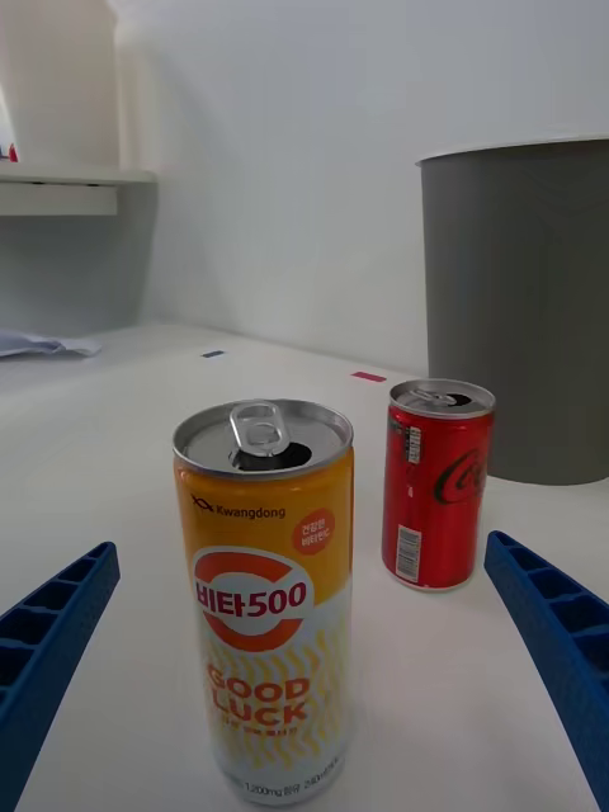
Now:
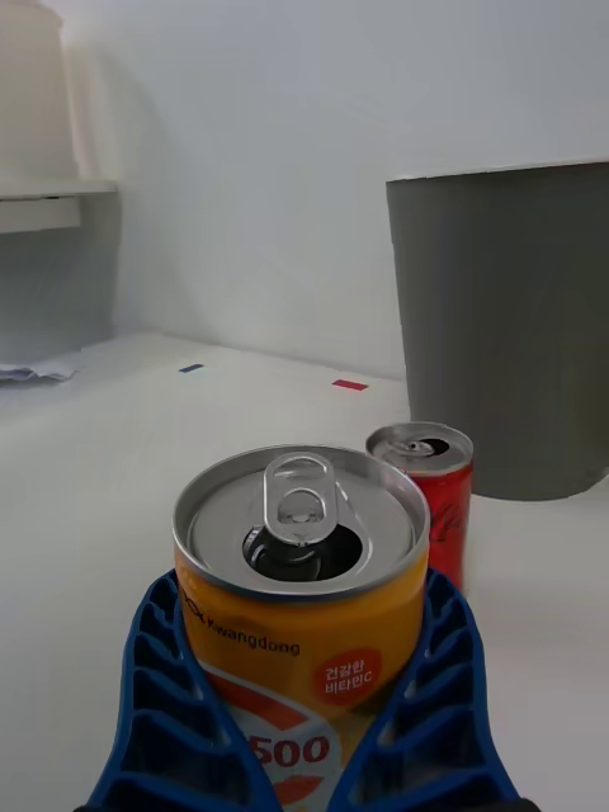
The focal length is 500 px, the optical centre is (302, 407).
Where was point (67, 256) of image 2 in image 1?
[101, 245]
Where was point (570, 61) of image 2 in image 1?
[607, 61]
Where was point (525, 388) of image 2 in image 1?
[547, 366]
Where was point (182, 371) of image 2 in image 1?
[203, 356]
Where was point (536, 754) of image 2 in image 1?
[540, 697]
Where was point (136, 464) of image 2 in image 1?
[156, 431]
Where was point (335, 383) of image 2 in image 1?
[354, 375]
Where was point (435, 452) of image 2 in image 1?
[457, 403]
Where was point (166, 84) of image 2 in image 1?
[211, 80]
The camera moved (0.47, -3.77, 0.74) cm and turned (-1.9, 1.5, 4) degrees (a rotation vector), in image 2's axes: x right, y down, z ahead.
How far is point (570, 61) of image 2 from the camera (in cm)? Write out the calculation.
In image 1: (607, 61)
Lens distortion: small
With the camera's turn undone = (607, 61) rotated by (1.9, -1.5, -4) degrees = (571, 21)
Disparity in y = 21 - 61 = -40 px
Pixels from centre = 21 - 407 = -386 px
Depth = (focal length * move down - pixels from centre * move ahead) / disparity = (500 * (-3.77) - (-386) * 0.74) / (-40) = (-1885 - (-285.64)) / (-40) = -1599.36 / (-40) = 40.0 cm
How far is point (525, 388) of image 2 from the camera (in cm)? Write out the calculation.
In image 1: (547, 366)
Lens distortion: small
With the camera's turn undone = (547, 366) rotated by (1.9, -1.5, -4) degrees = (528, 333)
Disparity in y = 333 - 388 = -55 px
Pixels from centre = 333 - 407 = -74 px
Depth = (focal length * move down - pixels from centre * move ahead) / disparity = (500 * (-3.77) - (-74) * 0.74) / (-55) = (-1885 - (-54.76)) / (-55) = -1830.24 / (-55) = 33.3 cm
